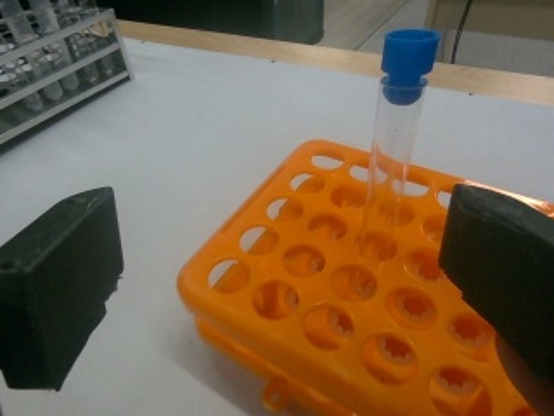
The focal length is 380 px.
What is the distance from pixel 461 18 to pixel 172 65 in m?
1.274

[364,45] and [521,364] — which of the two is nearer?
[521,364]

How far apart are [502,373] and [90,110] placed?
1.252ft

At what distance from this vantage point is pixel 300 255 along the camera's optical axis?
163mm

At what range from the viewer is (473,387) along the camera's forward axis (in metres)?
0.120

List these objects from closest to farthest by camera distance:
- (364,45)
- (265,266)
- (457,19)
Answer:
(265,266)
(457,19)
(364,45)

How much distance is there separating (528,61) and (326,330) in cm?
214.1

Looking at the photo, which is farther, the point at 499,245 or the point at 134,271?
the point at 134,271

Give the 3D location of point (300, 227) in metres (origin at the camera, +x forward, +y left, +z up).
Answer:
(0.172, -0.010, -0.009)

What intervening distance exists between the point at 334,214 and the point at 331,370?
0.073 meters

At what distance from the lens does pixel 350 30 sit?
2367 millimetres

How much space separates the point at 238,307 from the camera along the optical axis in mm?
144

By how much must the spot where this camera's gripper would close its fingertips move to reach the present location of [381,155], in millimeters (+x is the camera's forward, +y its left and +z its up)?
(26, -36, 26)

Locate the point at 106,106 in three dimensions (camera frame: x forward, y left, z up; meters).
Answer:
(0.365, 0.170, 0.101)

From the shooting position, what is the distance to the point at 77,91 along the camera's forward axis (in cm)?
35.9

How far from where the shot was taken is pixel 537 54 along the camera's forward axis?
1860mm

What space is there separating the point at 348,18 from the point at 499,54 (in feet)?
3.382

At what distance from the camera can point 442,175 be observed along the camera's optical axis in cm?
19.3

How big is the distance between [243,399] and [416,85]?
144 millimetres

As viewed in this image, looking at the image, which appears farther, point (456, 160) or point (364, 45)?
point (364, 45)

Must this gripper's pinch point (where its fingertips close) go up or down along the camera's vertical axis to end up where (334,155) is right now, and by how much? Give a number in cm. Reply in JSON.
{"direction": "up", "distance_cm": 3.6}

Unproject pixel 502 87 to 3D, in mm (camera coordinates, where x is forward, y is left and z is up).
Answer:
(387, -225, 120)

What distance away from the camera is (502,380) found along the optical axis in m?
0.120

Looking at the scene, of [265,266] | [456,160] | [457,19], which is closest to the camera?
[265,266]

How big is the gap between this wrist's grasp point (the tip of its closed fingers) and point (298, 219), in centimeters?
6.8

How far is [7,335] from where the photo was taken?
0.062 metres

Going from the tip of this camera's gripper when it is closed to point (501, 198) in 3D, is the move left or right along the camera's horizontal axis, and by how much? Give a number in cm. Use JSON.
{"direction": "right", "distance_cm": 4.7}
